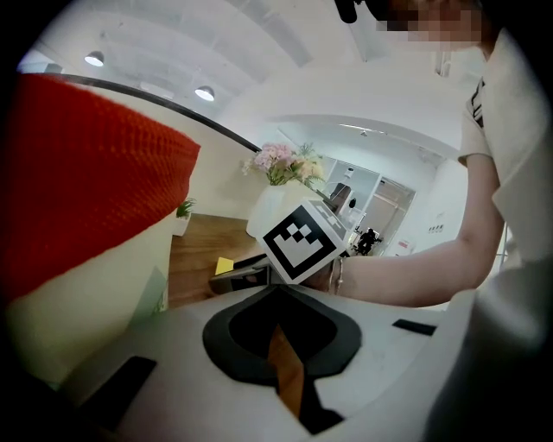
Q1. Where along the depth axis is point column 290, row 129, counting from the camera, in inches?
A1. 123.1in, roughly.

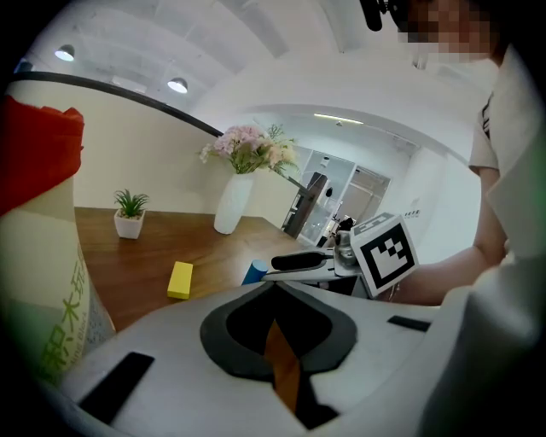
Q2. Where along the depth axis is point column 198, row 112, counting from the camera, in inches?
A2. 118.5in, roughly.

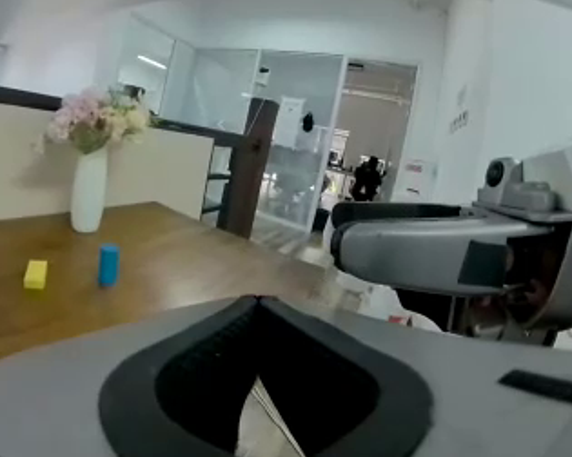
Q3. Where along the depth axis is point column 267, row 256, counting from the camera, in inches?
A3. 28.0in, roughly.

